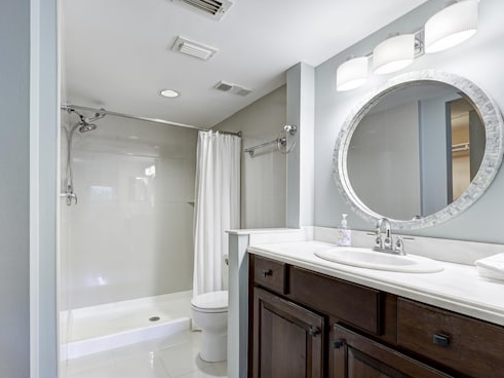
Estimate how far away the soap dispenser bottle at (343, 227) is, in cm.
155.2
